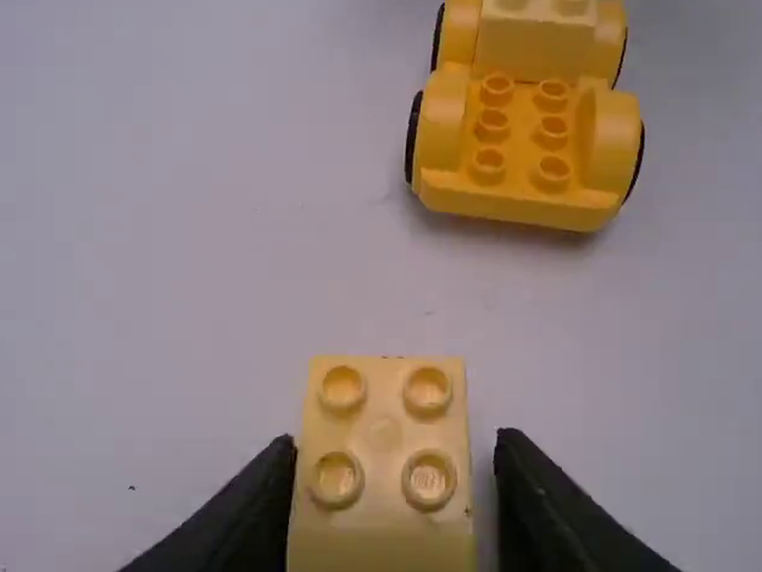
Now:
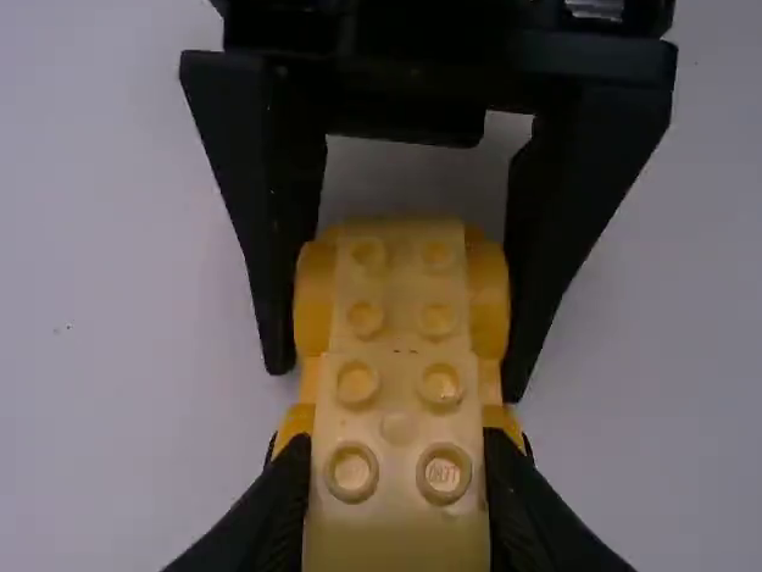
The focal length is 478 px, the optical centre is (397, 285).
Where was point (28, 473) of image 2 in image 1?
[220, 142]
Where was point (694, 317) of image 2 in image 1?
out of view
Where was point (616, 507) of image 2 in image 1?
[727, 232]
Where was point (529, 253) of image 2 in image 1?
moved
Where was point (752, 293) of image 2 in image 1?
out of view
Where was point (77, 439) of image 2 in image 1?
[260, 127]
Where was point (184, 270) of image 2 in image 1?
[353, 41]
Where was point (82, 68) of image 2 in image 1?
out of view
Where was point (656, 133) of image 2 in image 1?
moved
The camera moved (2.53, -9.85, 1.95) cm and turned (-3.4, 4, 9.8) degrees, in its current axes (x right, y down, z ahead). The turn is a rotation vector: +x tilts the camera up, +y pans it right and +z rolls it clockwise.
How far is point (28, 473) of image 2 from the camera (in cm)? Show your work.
Match in image 1: (220, 142)
Lens distortion: small
Corrected for the turn = (220, 142) rotated by (3.4, -4, -9.8) degrees = (152, 143)
Disparity in y = 143 - 473 = -330 px
Pixels from centre = 143 - 285 = -142 px
Depth = (focal length × move down - pixels from centre × move ahead) / disparity = (478 × (-9.85) - (-142) × 1.95) / (-330) = (-4708.3 - (-276.9)) / (-330) = -4431.4 / (-330) = 13.4 cm
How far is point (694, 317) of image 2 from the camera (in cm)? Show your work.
Match in image 1: out of view, so can't triangulate
Depth ≈ 15.0 cm
